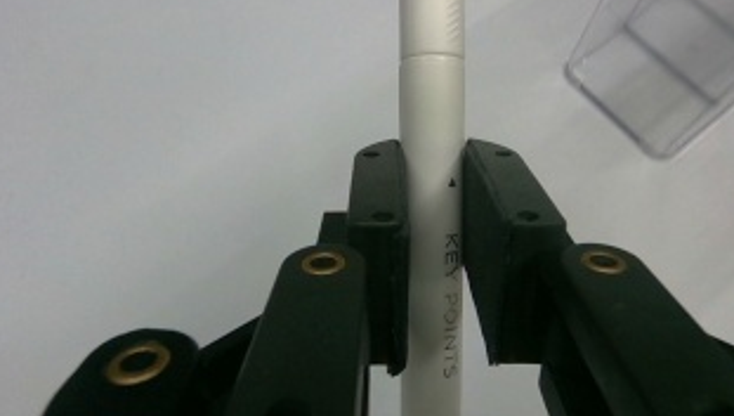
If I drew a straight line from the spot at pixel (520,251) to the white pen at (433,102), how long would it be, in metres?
Around 0.033 m
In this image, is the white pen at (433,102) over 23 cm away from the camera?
No
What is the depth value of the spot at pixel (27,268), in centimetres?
Around 19.7 cm
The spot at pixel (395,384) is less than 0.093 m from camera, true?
No
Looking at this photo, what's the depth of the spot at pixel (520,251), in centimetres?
Around 7.6 cm
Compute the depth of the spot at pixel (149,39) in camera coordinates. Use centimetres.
Around 23.9 cm
